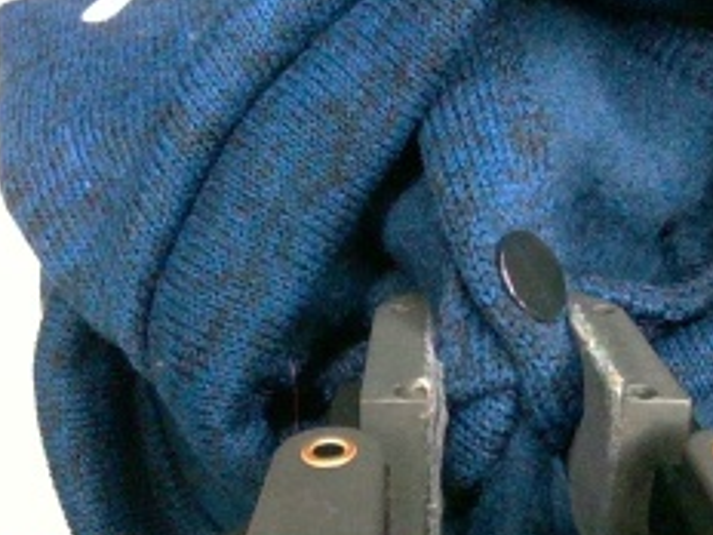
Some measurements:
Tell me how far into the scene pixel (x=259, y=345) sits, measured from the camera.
9.3 cm.
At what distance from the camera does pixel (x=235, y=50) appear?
8.9 cm.
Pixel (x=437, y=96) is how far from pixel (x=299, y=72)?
1.9 cm.
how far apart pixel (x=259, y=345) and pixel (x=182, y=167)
2.6 cm.
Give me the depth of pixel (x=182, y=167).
9.2 cm.
